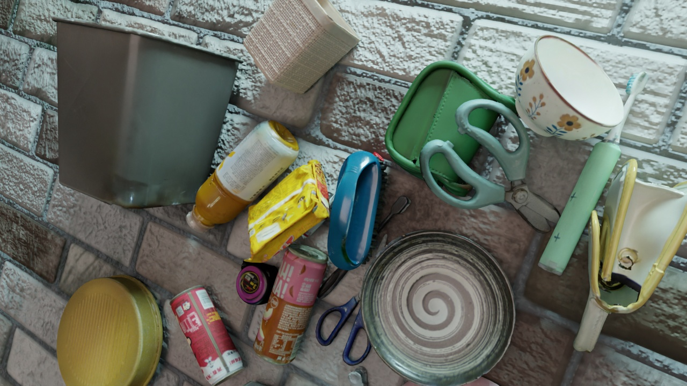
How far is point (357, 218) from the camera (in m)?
0.552
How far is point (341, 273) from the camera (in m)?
0.614
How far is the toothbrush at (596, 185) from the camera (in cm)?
50.8
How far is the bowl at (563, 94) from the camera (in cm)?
49.8
